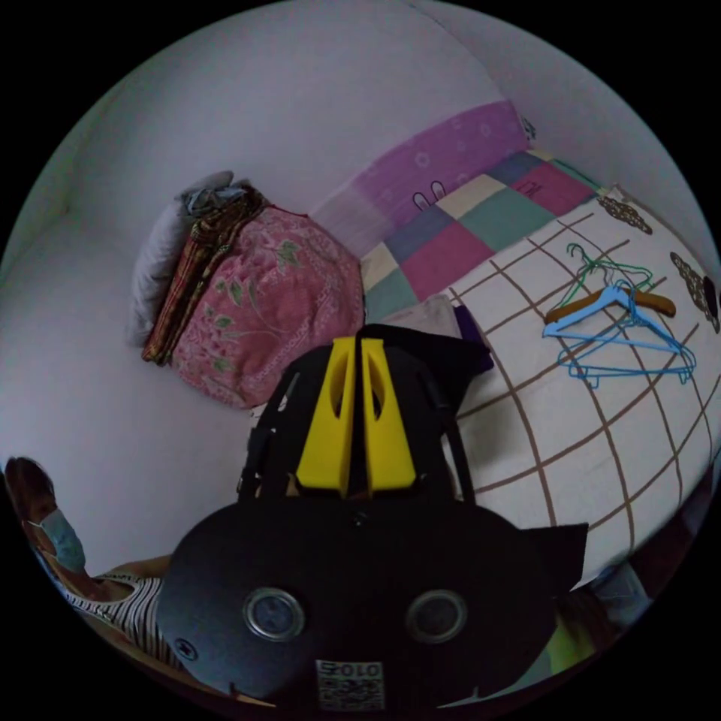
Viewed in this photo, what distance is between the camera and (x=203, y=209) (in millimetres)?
453

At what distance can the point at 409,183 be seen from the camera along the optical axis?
814mm

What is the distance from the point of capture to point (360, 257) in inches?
44.54

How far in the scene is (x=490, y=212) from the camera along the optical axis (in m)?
0.654

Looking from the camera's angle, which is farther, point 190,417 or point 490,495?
point 190,417

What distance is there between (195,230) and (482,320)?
912mm

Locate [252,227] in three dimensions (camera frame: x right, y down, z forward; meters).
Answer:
(-0.404, -0.517, 0.619)

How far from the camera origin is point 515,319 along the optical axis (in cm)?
49.3

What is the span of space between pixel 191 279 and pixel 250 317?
0.858 feet

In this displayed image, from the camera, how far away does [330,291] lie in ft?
2.503

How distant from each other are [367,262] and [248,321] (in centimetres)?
72.1

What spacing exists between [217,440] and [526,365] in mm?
1409

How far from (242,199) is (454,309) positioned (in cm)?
96.1

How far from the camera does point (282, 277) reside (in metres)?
0.645

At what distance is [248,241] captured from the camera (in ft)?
1.901

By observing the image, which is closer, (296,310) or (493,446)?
(493,446)

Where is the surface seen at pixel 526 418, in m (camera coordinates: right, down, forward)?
(0.377, 0.115, 0.386)

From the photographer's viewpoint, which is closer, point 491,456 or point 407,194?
point 491,456

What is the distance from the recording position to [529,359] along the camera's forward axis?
16.94 inches

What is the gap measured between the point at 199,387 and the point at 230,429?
0.992 feet

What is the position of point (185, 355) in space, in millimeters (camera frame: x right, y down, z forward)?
(-850, -60, 809)
